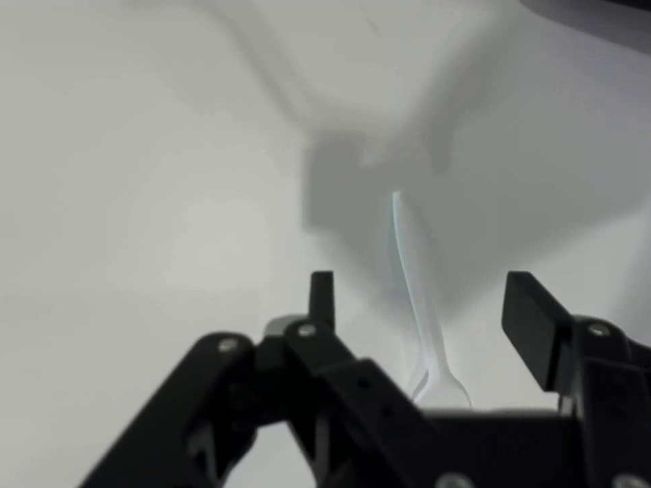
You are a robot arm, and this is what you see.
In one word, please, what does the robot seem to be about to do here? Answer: Grasping
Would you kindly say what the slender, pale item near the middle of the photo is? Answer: A white spoon
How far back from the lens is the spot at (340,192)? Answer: ~8.6 inches.
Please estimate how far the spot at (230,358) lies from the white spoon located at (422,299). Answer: ~5.4 inches.
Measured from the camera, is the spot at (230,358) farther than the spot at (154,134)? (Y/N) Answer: N.
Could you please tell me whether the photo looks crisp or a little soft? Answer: A little soft
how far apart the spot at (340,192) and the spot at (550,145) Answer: ~3.7 inches.
